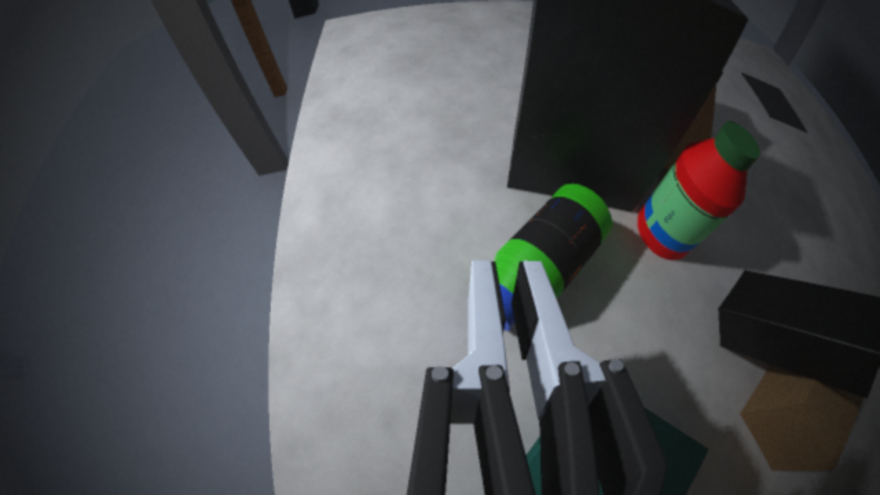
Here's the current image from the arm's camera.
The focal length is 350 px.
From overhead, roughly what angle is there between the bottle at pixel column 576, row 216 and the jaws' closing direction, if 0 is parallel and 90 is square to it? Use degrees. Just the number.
45
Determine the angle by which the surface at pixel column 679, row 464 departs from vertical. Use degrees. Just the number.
90
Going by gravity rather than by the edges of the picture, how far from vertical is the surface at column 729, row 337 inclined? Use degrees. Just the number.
0
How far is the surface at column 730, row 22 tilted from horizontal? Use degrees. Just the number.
90
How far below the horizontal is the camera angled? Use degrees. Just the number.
63
